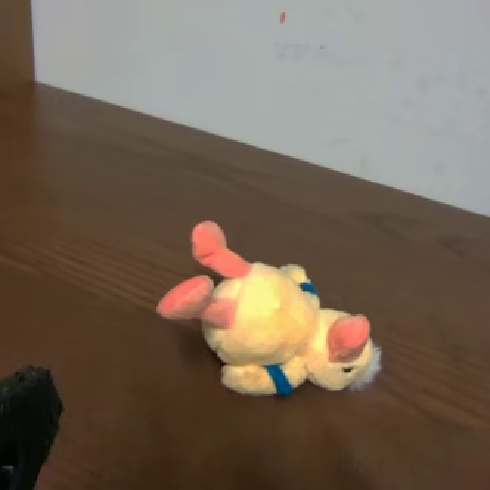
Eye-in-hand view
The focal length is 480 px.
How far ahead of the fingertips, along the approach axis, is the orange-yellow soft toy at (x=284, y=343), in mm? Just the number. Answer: 152
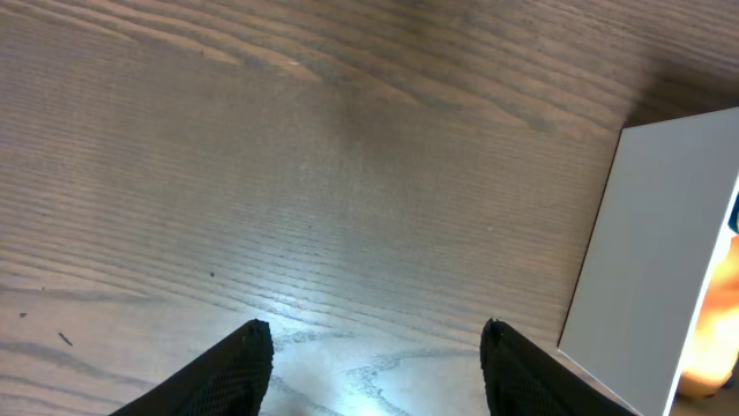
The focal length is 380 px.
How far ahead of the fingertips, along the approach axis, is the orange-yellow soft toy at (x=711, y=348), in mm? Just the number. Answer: 135
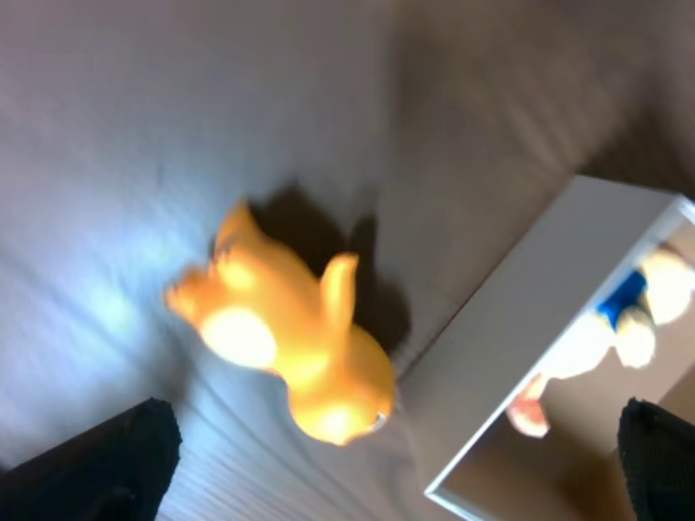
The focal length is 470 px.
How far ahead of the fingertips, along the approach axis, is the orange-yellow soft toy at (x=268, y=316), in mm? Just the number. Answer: 124
